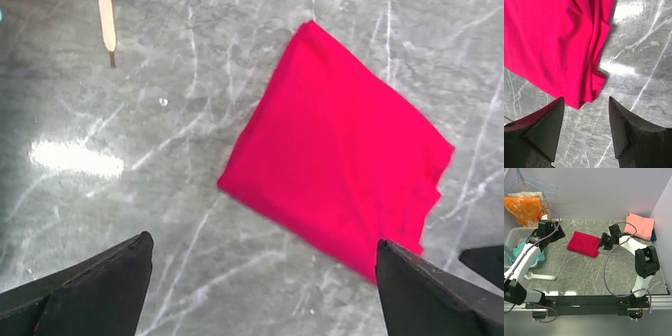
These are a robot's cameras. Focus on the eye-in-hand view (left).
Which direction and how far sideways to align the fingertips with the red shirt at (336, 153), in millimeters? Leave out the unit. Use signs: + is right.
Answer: +61
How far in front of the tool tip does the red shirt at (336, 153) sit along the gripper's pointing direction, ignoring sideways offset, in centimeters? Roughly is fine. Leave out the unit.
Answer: 20
